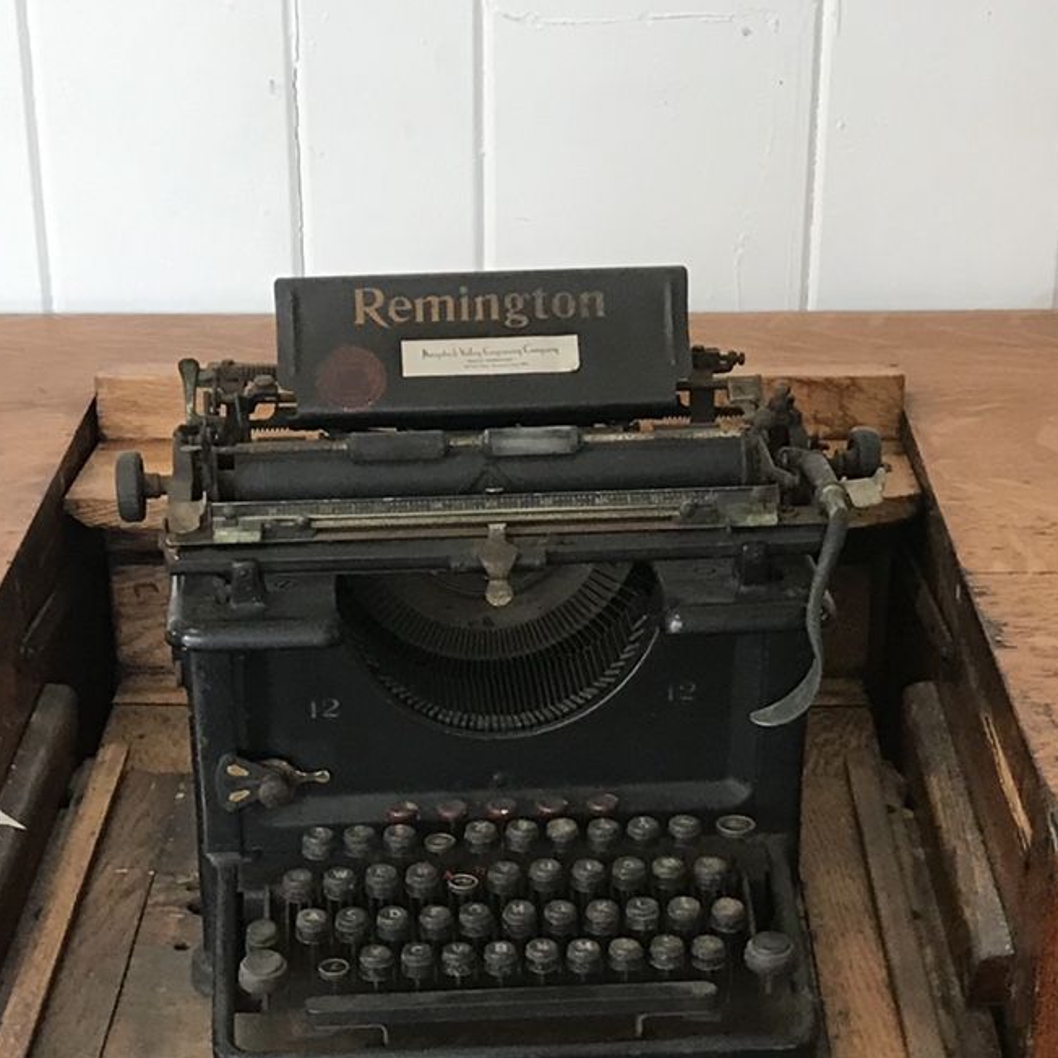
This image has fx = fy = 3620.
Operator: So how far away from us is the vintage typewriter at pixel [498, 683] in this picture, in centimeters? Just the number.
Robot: 190.6
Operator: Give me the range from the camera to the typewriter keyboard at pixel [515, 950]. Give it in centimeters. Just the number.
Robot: 182.1
